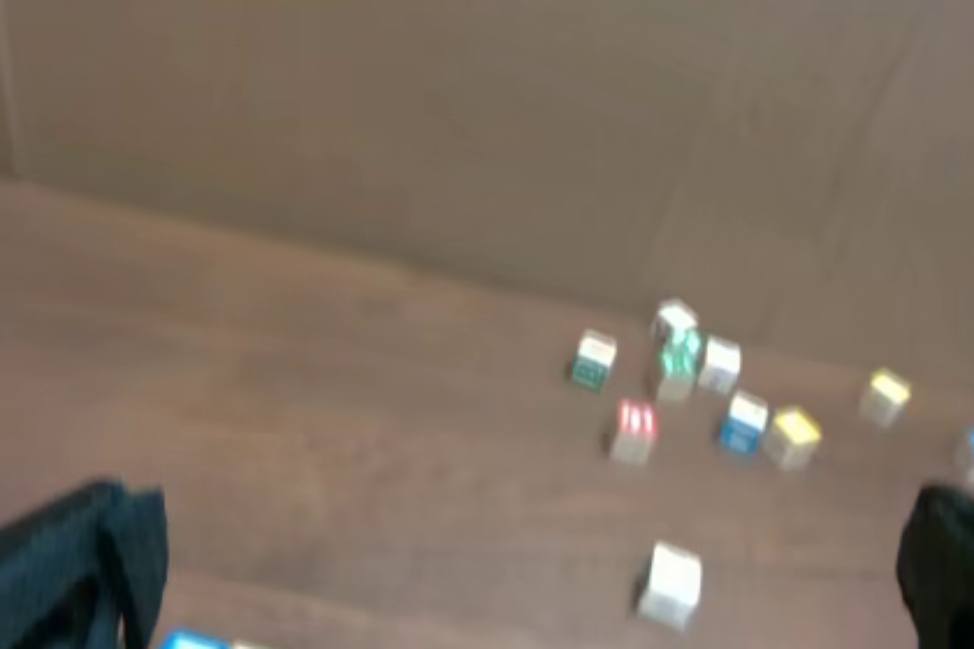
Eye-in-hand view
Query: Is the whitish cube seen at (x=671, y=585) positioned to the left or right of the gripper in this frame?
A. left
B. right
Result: B
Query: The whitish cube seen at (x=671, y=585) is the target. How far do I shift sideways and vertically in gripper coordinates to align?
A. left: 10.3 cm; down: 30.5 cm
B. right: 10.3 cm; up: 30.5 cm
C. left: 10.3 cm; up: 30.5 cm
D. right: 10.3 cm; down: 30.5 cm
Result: D
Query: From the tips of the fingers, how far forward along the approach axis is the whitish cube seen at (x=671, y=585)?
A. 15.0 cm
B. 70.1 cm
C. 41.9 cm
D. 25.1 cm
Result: D
